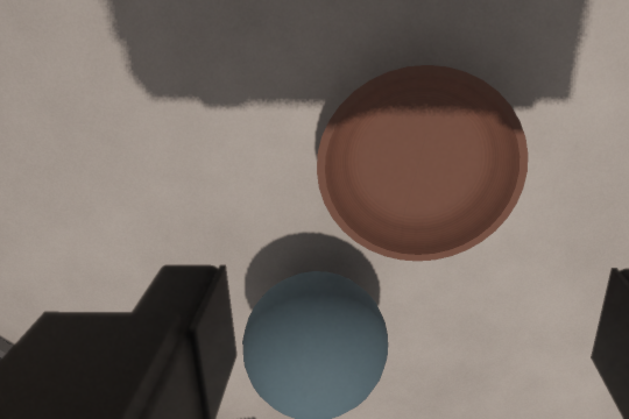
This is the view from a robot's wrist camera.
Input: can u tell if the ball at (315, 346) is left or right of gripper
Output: For the ball at (315, 346), it's left.
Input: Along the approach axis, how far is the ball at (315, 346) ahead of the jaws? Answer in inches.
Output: 2.1 inches along the approach axis.
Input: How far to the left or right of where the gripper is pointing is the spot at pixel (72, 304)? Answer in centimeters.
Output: Just about 14.2 centimeters to the left.
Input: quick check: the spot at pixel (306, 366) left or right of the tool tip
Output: Left, judging by the image.
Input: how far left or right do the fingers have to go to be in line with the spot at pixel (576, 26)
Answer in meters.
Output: It's 0.061 meters to the right.
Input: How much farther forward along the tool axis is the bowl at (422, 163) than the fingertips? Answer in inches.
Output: 3.9 inches in the pointing direction.
